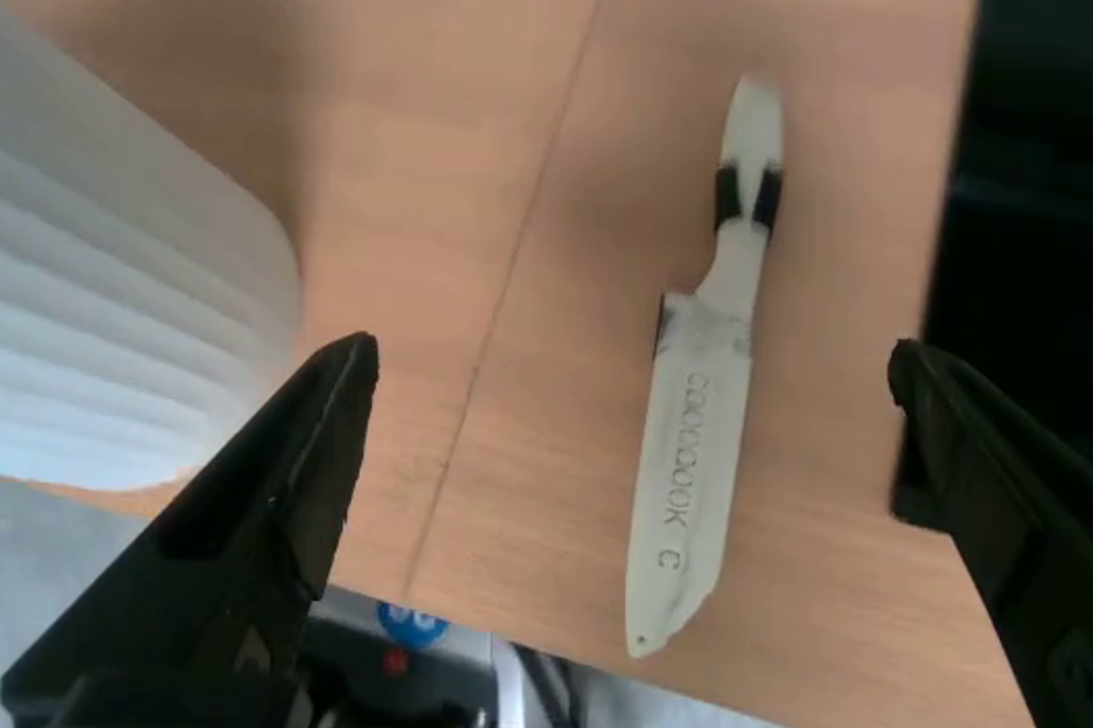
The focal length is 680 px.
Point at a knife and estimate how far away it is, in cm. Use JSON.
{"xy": [707, 448], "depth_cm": 30.8}
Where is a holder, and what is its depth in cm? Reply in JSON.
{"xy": [94, 313], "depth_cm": 23.0}
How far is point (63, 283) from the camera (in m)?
0.215
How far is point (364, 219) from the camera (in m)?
0.365
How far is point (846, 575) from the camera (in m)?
0.307
